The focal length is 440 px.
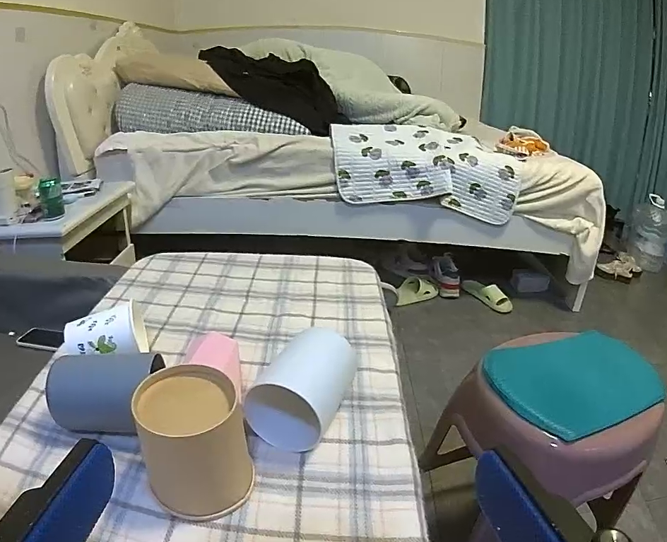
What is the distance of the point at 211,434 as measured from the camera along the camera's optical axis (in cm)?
24.5

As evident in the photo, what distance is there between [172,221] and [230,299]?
1.030 m

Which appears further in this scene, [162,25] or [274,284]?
[162,25]

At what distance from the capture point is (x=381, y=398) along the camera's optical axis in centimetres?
40.3

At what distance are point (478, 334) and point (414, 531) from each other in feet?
4.161

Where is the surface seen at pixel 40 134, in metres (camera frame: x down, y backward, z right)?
(-0.525, -1.255, -1.028)

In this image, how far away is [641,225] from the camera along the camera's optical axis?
221.0 cm

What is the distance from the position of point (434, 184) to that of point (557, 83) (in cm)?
207.4

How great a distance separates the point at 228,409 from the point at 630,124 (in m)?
3.674

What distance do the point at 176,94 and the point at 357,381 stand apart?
1.530m

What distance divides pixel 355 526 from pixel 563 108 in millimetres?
3270

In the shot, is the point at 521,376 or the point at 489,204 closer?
the point at 521,376

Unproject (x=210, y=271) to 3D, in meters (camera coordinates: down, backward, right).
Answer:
(-0.001, -0.645, -0.185)

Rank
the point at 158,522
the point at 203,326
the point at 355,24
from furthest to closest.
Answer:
the point at 355,24 → the point at 203,326 → the point at 158,522

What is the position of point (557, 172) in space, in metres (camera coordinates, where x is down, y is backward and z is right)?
(-0.384, -1.445, 0.834)

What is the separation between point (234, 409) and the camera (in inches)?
10.29

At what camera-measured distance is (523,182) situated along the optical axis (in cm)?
142.9

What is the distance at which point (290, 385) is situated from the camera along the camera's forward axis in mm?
316

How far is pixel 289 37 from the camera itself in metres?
2.517

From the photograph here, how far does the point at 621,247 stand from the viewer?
8.037 feet

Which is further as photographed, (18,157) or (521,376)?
(18,157)

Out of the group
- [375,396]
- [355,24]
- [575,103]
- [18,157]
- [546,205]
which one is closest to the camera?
[375,396]

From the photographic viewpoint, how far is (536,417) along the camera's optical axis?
44.5cm
